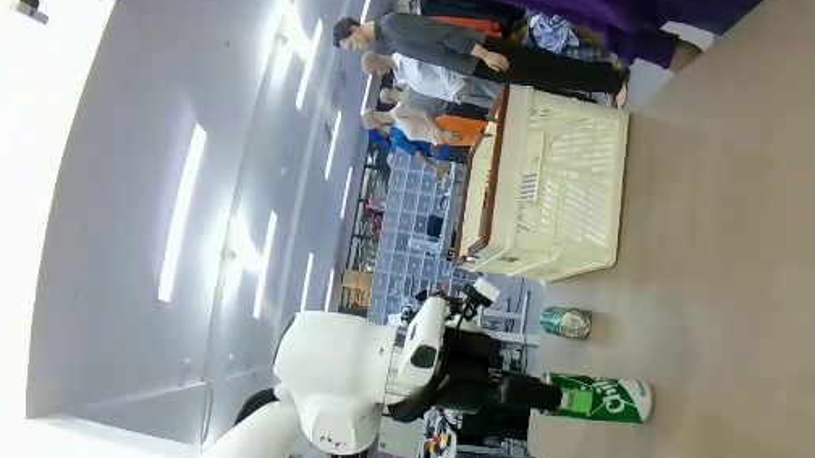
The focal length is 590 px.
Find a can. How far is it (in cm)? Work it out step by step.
Position in the image: (592, 398)
Edge pixels: (595, 419), (599, 377)
Size in pixels = √((599 − 595)² + (419 − 377)²) = 42 px
Actual size ≈ 4.9 cm
Depth = focal length × actual size / size in pixels = 590 × 4.9 / 42 = 68.8 cm
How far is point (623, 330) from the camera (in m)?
0.821
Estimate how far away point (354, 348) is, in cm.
57.4
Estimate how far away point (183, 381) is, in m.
3.246
